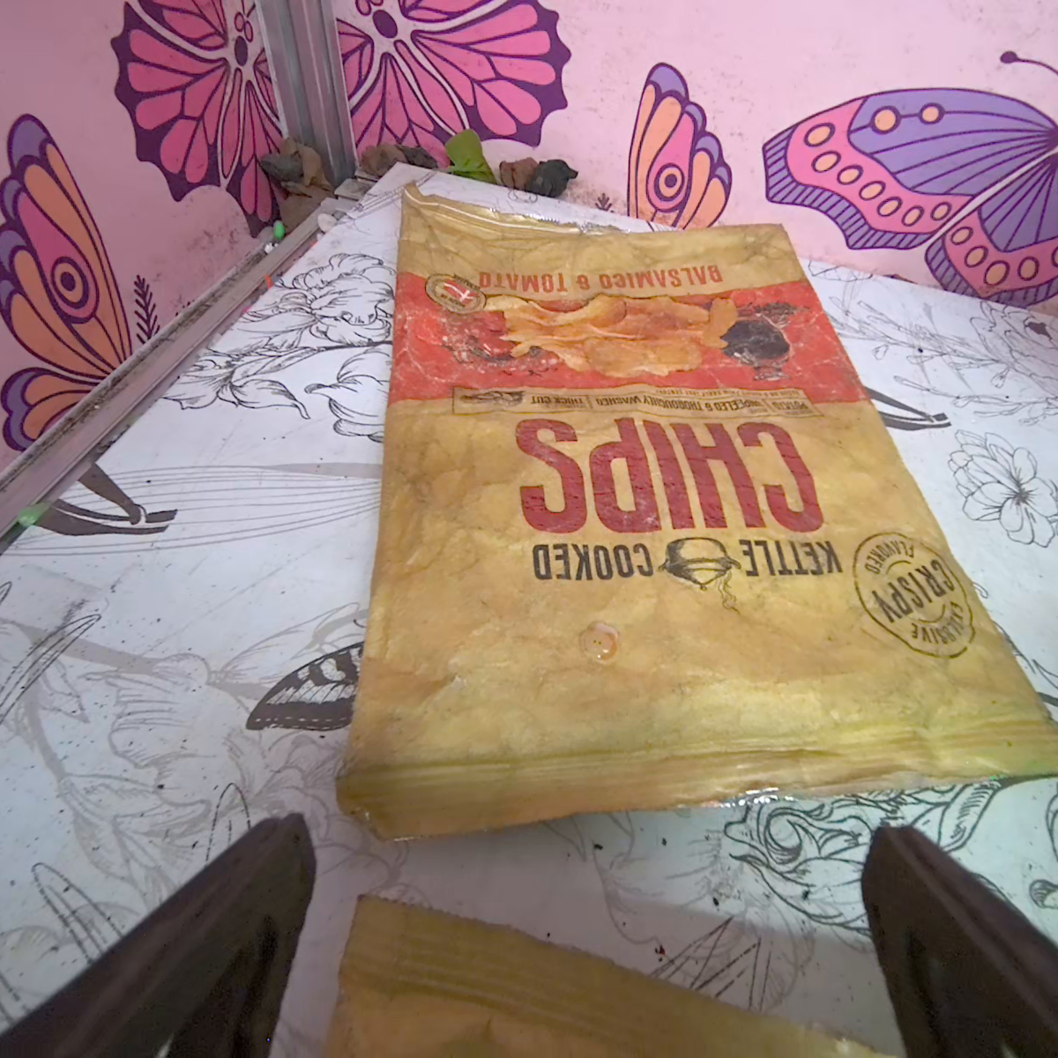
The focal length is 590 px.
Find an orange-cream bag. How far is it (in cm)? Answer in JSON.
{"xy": [679, 611], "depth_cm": 18.2}
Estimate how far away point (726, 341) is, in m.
0.286
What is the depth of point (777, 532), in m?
0.207
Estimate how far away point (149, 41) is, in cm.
28.6
